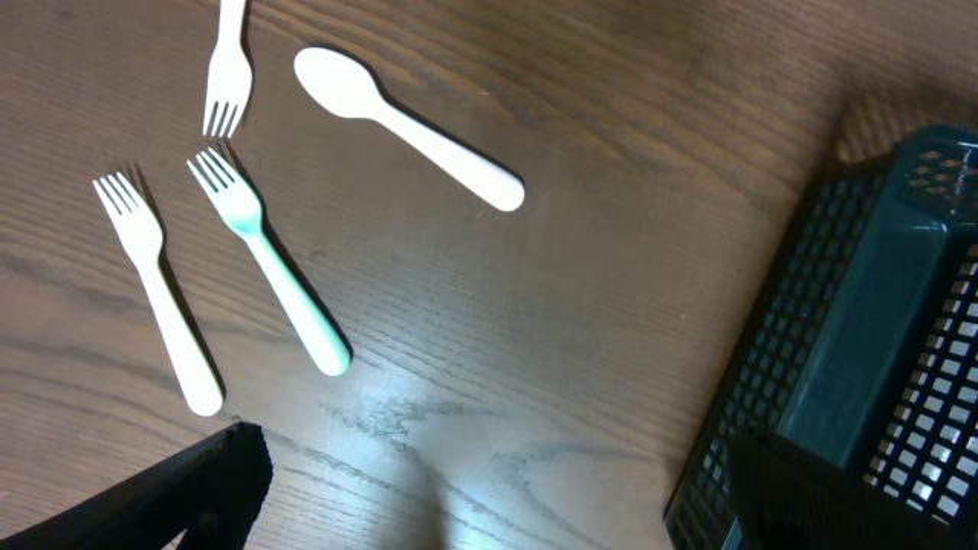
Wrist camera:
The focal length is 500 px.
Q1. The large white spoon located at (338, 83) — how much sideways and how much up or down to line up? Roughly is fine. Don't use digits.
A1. left by nine centimetres, then up by four centimetres

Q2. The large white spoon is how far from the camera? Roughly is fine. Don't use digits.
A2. thirty-one centimetres

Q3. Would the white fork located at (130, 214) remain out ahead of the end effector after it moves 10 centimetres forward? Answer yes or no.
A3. yes

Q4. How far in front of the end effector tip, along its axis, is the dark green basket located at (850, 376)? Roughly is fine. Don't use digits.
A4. nineteen centimetres

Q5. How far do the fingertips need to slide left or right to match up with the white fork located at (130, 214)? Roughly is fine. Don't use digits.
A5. left by twenty-three centimetres

